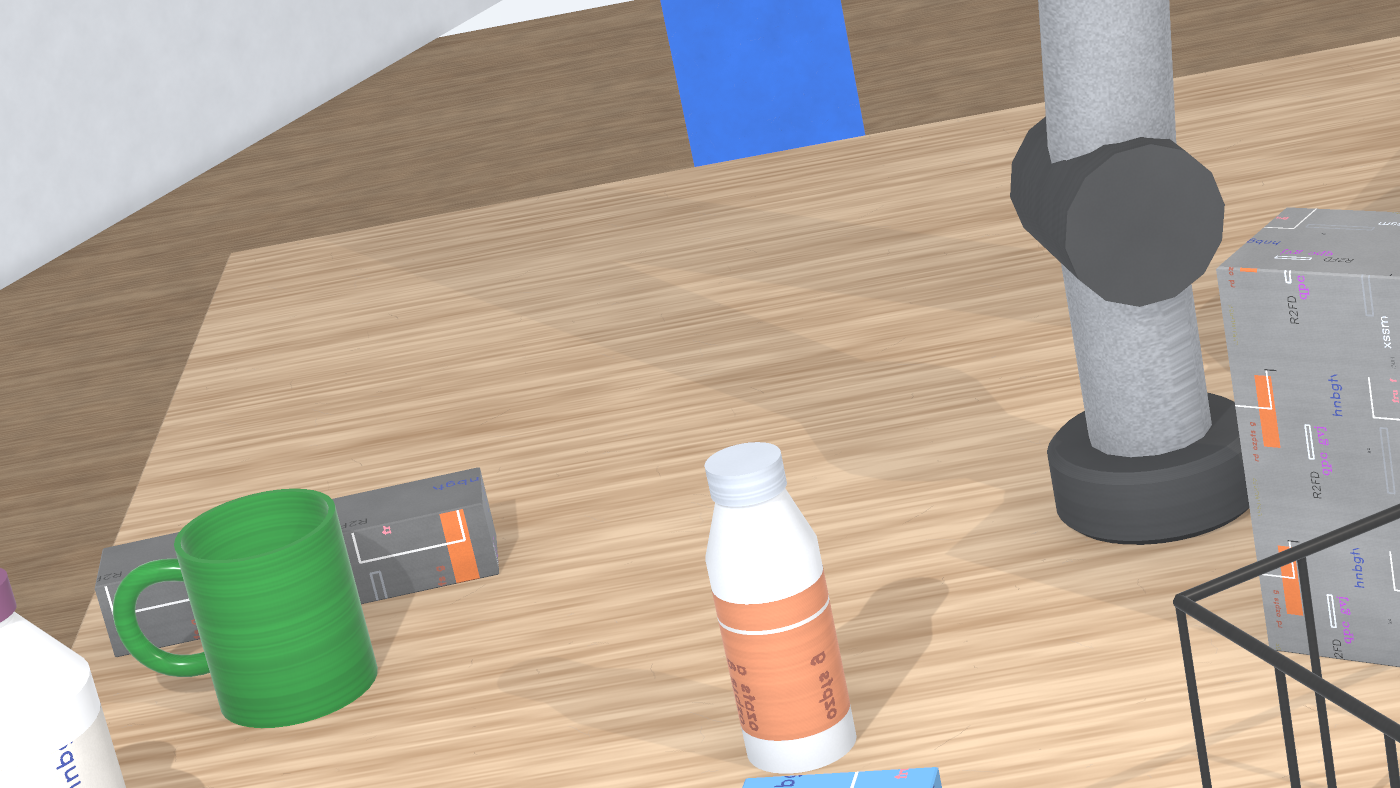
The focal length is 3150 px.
The distance between the lens and the surface at 1035,584 is 1.35 m.
The image puts the mug at 263,609 at a depth of 1.34 m.
Relative to the surface at 828,659, the surface at 320,13 is further back by 4.20 m.
From where the picture was taken, the bottle at 775,615 is about 1.22 m away.
The mug at 263,609 and the bottle at 775,615 sit about 0.25 m from each other.
